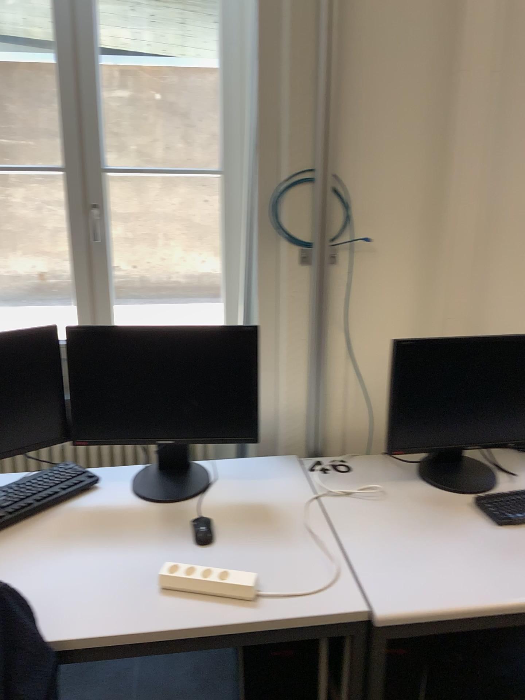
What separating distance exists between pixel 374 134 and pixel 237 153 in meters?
0.63

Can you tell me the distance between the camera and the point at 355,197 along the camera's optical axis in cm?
195

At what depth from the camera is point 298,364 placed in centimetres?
205

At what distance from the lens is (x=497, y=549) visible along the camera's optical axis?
4.93ft

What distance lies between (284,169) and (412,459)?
1.07 metres

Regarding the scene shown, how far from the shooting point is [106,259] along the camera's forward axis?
7.94ft

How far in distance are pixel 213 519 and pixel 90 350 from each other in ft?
1.97

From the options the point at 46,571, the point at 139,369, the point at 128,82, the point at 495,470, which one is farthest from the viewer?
the point at 128,82

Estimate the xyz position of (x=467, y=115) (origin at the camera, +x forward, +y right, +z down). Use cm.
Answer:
(188, 67, -74)

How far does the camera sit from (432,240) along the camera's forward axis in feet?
6.64

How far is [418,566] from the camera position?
4.69 ft

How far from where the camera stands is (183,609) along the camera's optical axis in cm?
129

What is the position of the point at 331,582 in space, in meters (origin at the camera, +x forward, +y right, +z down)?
(1.37, 0.16, 0.57)

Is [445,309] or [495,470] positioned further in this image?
[445,309]

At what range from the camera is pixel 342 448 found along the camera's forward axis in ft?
7.08

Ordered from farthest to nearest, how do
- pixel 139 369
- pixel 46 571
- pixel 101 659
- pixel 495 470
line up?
pixel 495 470 → pixel 139 369 → pixel 46 571 → pixel 101 659

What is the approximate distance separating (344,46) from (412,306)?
2.90ft

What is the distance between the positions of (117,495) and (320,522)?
62 cm

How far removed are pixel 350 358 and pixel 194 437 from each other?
0.66 meters

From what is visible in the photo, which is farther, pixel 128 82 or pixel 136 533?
pixel 128 82

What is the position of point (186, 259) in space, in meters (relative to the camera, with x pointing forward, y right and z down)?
(4.28, -0.56, -0.61)

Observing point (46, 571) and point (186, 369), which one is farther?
point (186, 369)

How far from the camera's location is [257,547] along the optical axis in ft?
4.92
